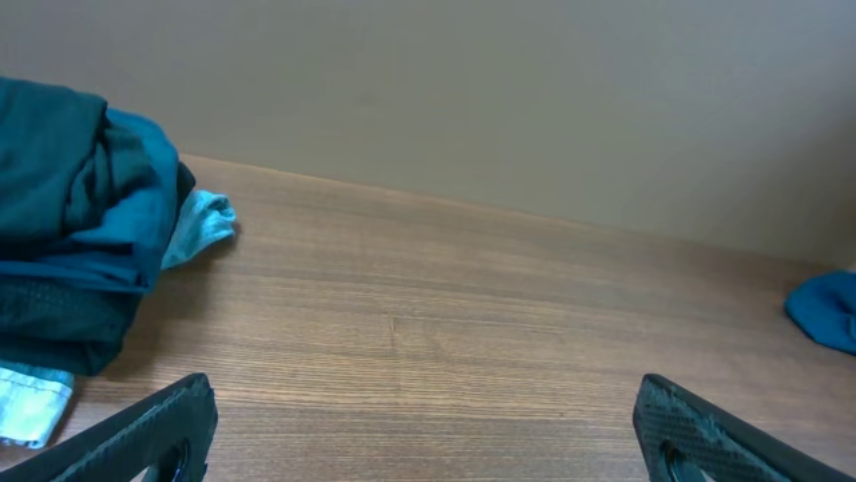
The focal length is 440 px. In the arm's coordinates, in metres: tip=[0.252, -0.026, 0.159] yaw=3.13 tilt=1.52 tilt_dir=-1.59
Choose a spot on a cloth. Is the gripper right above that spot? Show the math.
Cloth: pixel (206, 214)
Where the gripper would land: below the image
Gap right in the image ~ -0.173 m
Gap up in the image ~ 0.287 m
Image right, in the arm's axes = (cos(yaw), sin(yaw)) = (cos(3.13), sin(3.13)) = (-1.000, 0.012)
Image up, in the arm's axes = (-sin(yaw), cos(yaw)) = (-0.012, -1.000)
Move = gap right * image right + gap up * image up = -0.173 * (-1.000, 0.012) + 0.287 * (-0.012, -1.000) = (0.170, -0.289) m
Goal = tip + move = (0.252, -0.026) + (0.170, -0.289) = (0.422, -0.315) m
Length of the move = sqrt(0.170**2 + (-0.289)**2) = 0.335 m
Lined up (within 0.02 m)? 0.335 >= 0.02, so no
